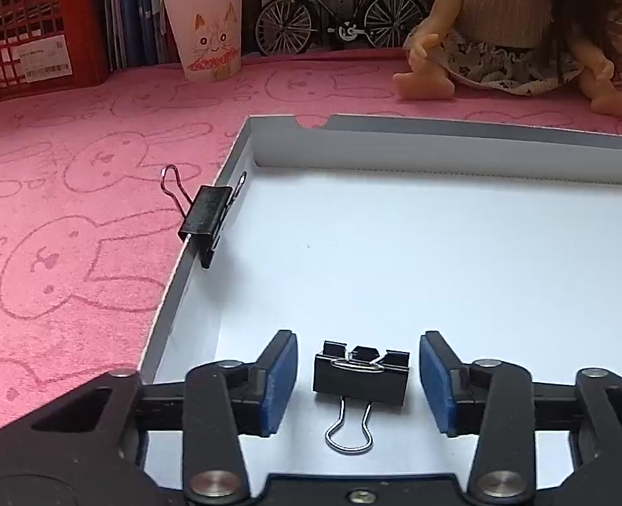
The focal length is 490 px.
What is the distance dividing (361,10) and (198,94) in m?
0.180

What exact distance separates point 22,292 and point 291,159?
0.170 meters

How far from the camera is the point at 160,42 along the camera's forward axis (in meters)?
0.437

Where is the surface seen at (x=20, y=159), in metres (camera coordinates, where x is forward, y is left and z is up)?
(0.327, 0.228, 0.068)

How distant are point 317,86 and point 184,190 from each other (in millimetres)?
170

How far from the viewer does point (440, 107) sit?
35.6 cm

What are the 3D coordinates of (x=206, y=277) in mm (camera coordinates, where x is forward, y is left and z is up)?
(207, 45, -11)

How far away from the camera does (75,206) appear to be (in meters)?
0.275

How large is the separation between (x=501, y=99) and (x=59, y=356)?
363mm

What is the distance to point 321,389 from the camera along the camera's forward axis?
169mm

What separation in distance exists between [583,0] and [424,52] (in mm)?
150

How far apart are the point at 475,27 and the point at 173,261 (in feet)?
1.039

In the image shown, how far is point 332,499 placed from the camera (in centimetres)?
6.0

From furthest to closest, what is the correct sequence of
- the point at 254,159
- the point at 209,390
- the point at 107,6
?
1. the point at 107,6
2. the point at 254,159
3. the point at 209,390

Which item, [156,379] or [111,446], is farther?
[156,379]

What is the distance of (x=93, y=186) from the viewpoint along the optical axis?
291 millimetres

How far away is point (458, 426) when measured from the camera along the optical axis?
0.332 feet

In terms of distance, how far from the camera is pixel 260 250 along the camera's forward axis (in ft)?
0.763

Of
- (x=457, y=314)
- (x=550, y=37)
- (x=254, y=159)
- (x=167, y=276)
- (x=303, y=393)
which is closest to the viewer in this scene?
(x=303, y=393)

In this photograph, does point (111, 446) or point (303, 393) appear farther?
point (303, 393)

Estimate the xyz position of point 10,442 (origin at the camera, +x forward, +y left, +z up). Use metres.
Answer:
(0.065, 0.050, -0.031)

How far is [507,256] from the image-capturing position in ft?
0.733
